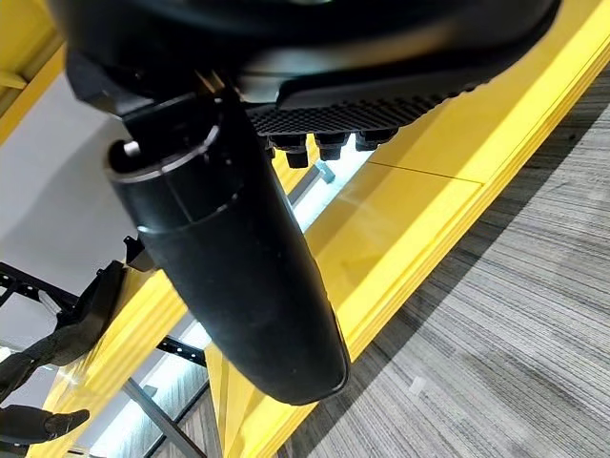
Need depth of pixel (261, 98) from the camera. 6.4 cm
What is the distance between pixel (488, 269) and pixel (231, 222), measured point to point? 82.4 cm
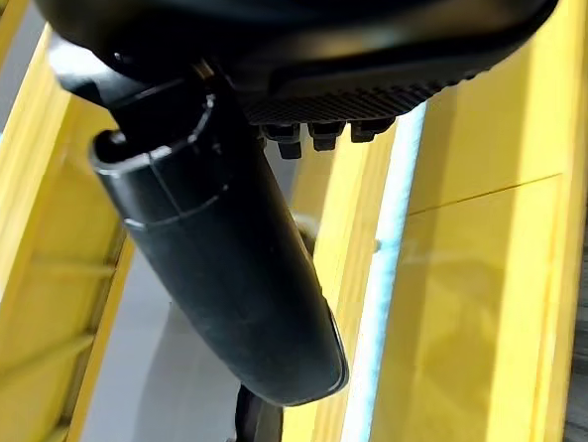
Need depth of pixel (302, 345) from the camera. 8.0 cm
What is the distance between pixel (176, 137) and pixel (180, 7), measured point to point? 1.8 cm
